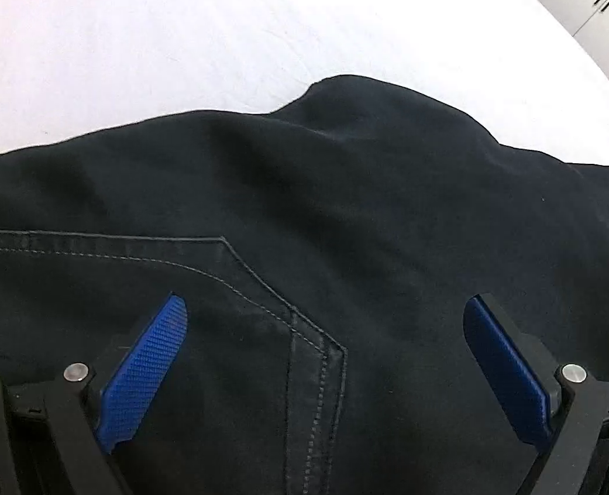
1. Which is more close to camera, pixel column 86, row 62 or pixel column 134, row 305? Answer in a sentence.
The nearer to the camera, of pixel column 86, row 62 and pixel column 134, row 305, is pixel column 134, row 305.
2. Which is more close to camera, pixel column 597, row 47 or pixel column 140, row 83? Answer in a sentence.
The nearer to the camera, of pixel column 597, row 47 and pixel column 140, row 83, is pixel column 140, row 83.
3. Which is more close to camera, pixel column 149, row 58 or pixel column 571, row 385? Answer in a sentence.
The nearer to the camera, of pixel column 149, row 58 and pixel column 571, row 385, is pixel column 571, row 385.
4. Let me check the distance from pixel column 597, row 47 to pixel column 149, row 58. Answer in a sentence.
Pixel column 597, row 47 and pixel column 149, row 58 sit about 108.4 in from each other.
